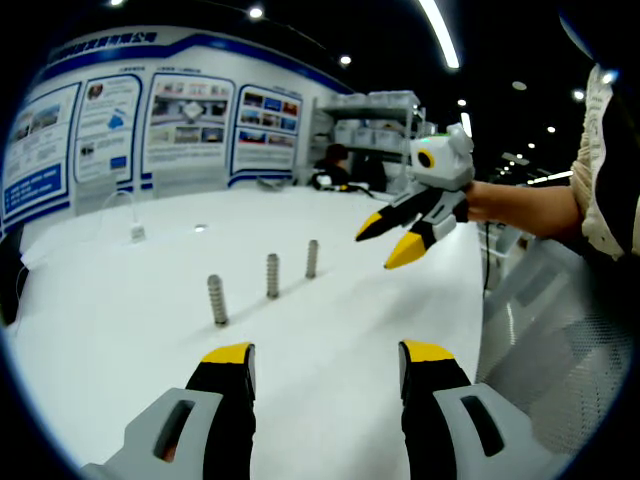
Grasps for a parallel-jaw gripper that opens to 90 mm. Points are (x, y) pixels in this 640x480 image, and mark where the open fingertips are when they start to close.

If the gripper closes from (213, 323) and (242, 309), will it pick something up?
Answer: No

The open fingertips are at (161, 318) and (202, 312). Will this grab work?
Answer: No

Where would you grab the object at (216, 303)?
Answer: [[197, 305], [237, 298]]

